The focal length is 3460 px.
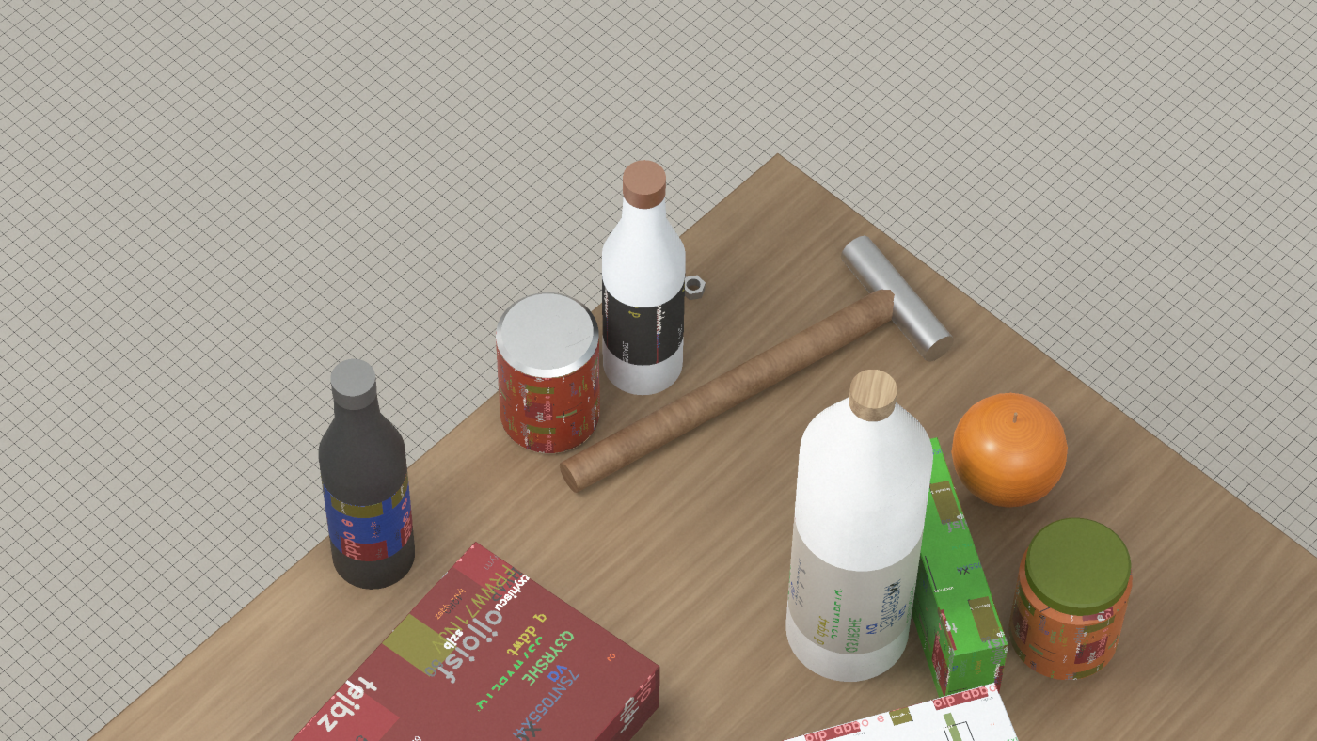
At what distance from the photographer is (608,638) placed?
239.7 cm

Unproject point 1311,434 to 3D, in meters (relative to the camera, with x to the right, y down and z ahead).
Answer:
(0.656, 0.065, 3.475)

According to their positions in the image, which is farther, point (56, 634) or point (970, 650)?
point (56, 634)

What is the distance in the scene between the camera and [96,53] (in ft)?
12.246

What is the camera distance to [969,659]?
237.3 cm

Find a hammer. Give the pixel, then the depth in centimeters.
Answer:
(774,365), 256.8 centimeters

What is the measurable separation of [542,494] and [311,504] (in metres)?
0.925

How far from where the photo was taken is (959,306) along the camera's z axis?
8.624ft

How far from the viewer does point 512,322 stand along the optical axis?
248.4 cm

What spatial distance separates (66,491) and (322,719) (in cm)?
113.0

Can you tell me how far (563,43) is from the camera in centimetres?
374.5

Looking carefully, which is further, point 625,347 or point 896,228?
point 896,228

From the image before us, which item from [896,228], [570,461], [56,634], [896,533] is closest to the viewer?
[896,533]

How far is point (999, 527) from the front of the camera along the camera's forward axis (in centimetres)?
252.0

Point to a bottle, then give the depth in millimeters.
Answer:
[857, 532], 2279 millimeters

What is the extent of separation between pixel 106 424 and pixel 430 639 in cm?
115.2

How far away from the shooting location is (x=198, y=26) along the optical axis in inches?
147.79

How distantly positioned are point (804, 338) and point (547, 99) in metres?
1.177

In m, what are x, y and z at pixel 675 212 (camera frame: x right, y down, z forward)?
(0.018, -0.165, 3.621)
